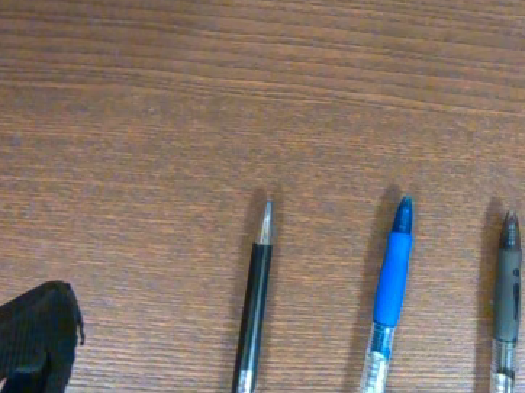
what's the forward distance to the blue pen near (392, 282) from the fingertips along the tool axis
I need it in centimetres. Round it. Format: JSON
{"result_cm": 9}

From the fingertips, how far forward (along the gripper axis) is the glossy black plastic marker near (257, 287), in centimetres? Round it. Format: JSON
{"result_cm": 9}

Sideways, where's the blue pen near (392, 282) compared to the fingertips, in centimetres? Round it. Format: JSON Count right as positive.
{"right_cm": 4}

